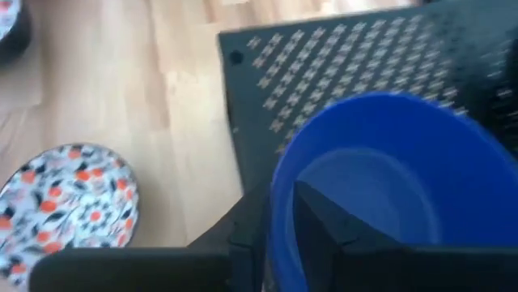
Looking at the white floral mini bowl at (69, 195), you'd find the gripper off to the right in this shot.
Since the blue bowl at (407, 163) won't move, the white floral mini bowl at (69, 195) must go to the right in the image to meet it.
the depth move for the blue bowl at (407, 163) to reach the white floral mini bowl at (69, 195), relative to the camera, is farther
